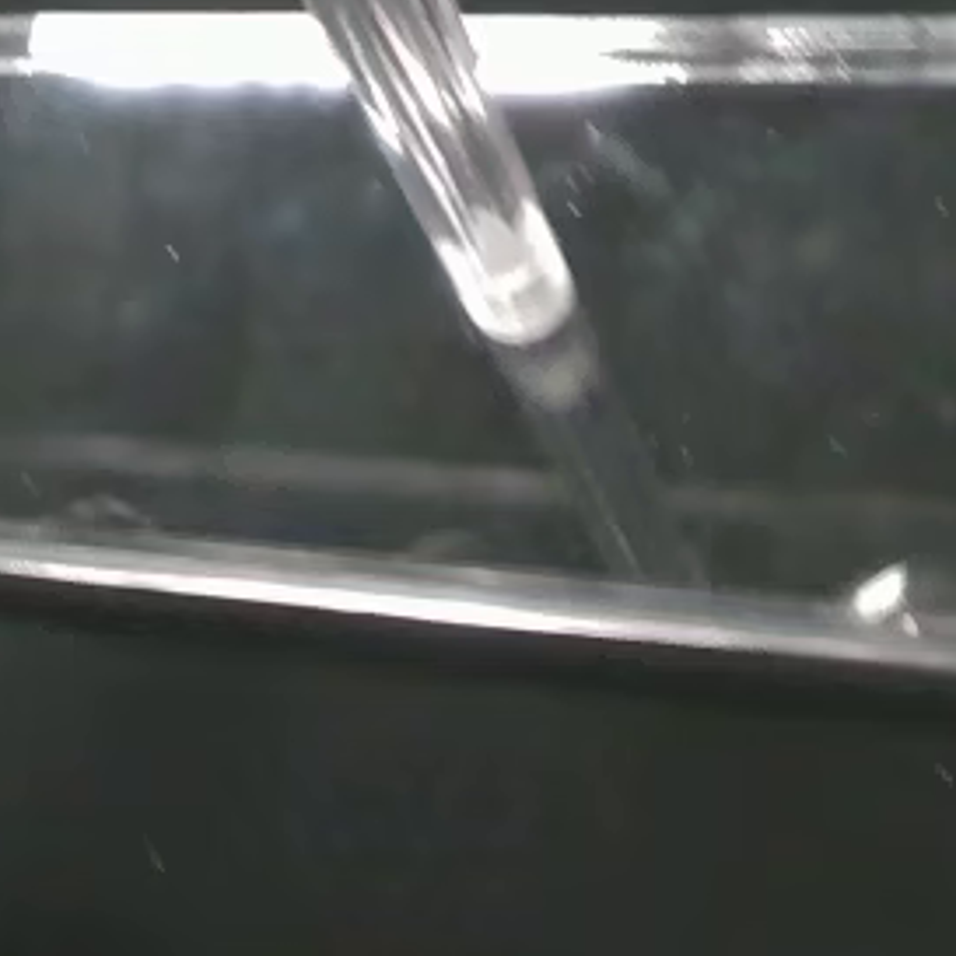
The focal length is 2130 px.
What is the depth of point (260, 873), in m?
0.290
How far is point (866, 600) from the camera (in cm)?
27.7
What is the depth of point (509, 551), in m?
0.295
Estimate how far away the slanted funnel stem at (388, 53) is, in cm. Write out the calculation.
Actual span ≈ 1.4 cm
Opposite edges: (348, 71), (460, 22)
Apparent span = √((460 − 348)² + (71 − 22)²) = 122 px
Depth = focal length × actual span / apparent span = 2130 × 1.4 / 122 = 24.4 cm
